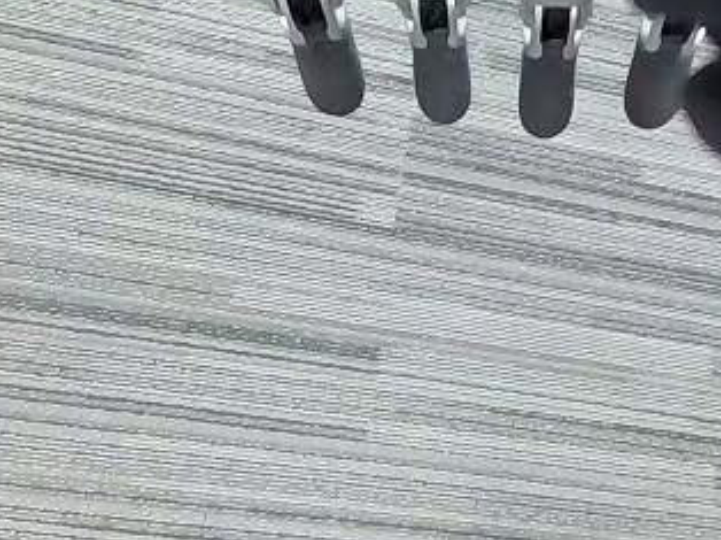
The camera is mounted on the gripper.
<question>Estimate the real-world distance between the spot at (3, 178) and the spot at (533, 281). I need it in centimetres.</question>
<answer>Approx. 42.3 cm.</answer>
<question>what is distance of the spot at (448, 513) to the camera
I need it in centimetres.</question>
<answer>Approx. 54.3 cm.</answer>
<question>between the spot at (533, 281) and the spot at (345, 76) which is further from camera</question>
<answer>The spot at (533, 281).</answer>
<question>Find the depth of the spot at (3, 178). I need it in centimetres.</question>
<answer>Approx. 59.8 cm.</answer>
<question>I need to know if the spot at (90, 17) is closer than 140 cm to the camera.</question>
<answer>Yes.</answer>
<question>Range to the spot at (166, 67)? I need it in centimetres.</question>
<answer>Approx. 63.0 cm.</answer>
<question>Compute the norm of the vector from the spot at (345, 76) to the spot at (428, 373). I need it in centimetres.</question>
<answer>Approx. 41.9 cm.</answer>
